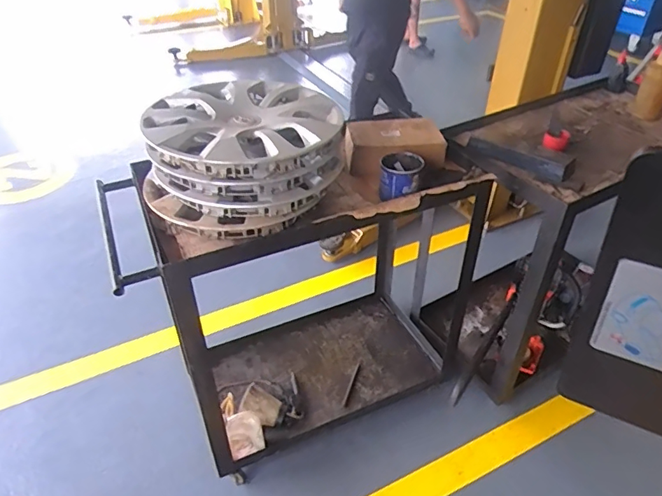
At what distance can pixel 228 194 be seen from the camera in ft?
3.33

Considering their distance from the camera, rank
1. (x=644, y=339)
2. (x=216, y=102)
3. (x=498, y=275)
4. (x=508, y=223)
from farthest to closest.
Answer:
(x=508, y=223) → (x=498, y=275) → (x=216, y=102) → (x=644, y=339)

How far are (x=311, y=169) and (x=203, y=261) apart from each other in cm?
29.3

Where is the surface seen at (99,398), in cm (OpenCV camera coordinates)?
(-82.2, 53.5, 176.3)

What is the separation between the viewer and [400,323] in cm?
192.7

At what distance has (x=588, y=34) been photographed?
210.3 cm

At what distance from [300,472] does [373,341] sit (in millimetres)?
543

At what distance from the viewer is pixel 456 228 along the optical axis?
2.37 metres

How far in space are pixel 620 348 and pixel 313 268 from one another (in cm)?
190.3

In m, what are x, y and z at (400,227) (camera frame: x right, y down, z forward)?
(0.323, -0.097, 2.322)

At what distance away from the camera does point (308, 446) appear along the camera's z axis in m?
1.57

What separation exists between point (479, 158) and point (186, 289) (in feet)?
2.80

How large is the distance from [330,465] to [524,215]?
1637mm

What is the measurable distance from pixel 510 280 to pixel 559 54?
38.45 inches

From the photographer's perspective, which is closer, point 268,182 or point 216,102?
point 268,182

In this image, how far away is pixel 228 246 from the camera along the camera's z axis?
1.07 m

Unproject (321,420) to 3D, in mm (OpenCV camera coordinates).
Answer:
(-30, 555, 1599)

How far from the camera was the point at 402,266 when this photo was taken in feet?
6.69

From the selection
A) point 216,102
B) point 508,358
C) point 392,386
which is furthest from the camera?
point 392,386

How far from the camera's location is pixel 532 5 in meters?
1.93

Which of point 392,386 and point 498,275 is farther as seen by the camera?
point 498,275

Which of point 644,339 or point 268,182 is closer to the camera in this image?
point 644,339

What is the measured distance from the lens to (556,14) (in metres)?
1.97
